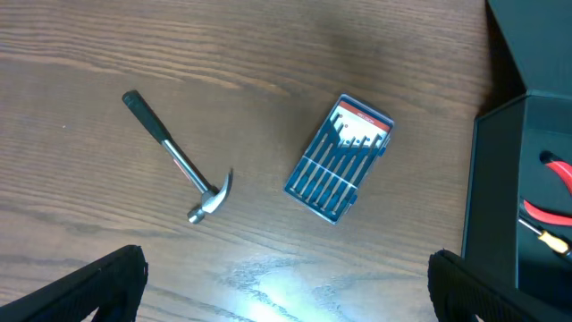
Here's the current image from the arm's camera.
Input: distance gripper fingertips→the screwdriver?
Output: 33.6 centimeters, roughly.
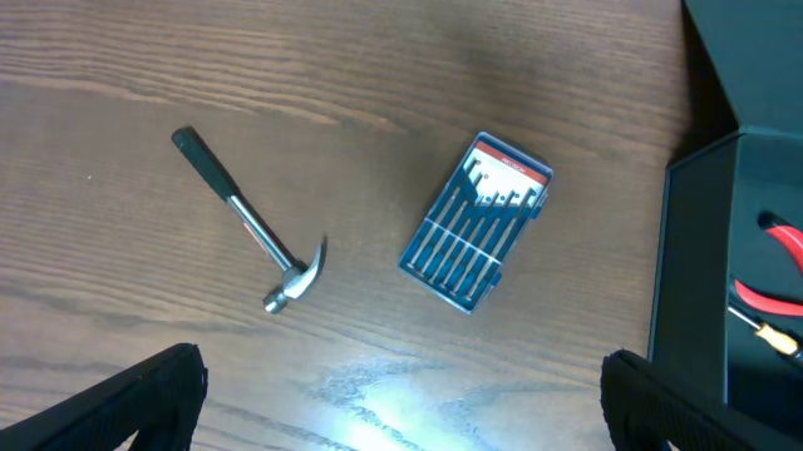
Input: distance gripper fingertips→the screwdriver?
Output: 33.7 centimeters, roughly.
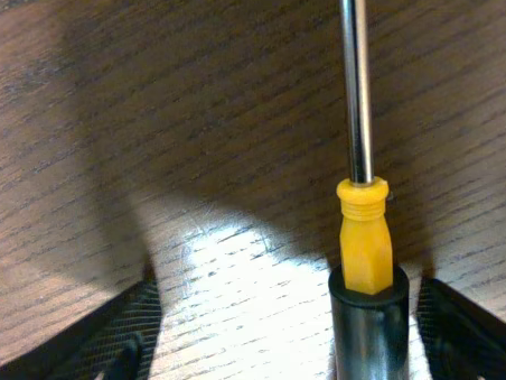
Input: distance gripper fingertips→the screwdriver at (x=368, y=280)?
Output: 2.8 centimeters, roughly.
